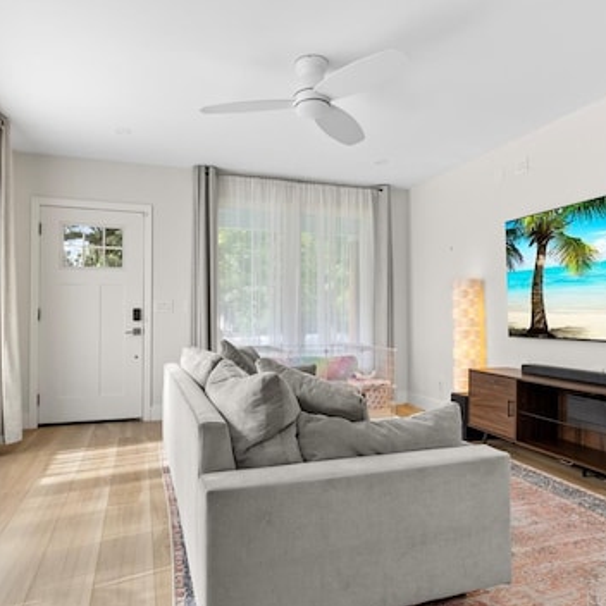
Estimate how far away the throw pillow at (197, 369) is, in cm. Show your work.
Edge pixels: (181, 351), (213, 370)
Real size ~ 19.5 cm
Size in pixels = sqrt((213 - 181)**2 + (370 - 351)**2) = 37 px
Focal length ~ 490 px
Distance = focal length * real size / size in pixels = 490 * 19.5 / 37 = 258.2 cm
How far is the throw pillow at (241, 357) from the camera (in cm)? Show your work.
Edge pixels: (220, 341), (256, 366)
Real size ~ 25.3 cm
Size in pixels = sqrt((256 - 220)**2 + (366 - 341)**2) = 44 px
Distance = focal length * real size / size in pixels = 490 * 25.3 / 44 = 281.8 cm
